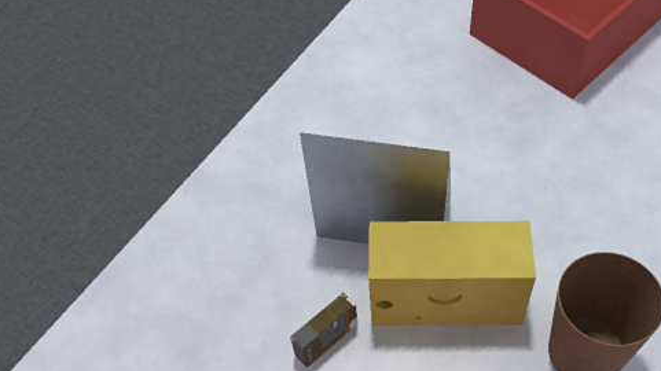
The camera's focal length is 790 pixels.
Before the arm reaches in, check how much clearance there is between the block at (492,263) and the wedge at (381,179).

0.8 inches

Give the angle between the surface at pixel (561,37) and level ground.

90 degrees

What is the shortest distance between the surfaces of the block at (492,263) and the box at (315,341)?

0.5 inches

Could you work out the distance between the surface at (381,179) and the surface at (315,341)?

6.2 inches

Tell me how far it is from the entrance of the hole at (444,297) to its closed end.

0.2 inches

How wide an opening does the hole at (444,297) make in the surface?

1.2 inches

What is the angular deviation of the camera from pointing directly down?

37 degrees

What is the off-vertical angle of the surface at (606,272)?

5 degrees

